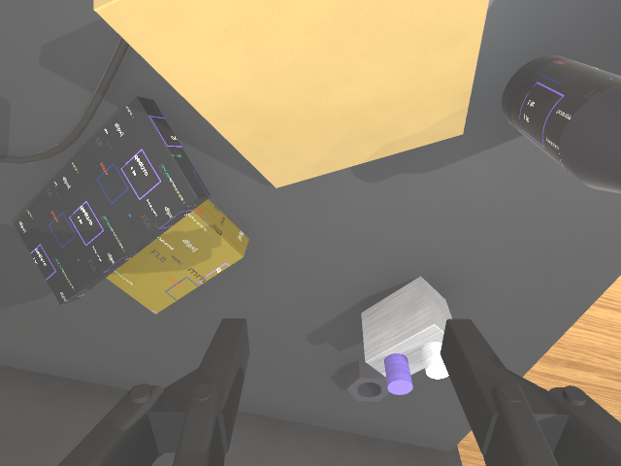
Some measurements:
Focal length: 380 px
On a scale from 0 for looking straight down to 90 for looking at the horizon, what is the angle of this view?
34°.
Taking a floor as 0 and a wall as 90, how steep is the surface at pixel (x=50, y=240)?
28°.
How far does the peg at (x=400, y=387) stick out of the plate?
2 centimeters.
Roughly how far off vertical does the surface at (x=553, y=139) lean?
0°.
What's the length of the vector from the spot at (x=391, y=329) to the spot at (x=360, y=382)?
10 centimeters.
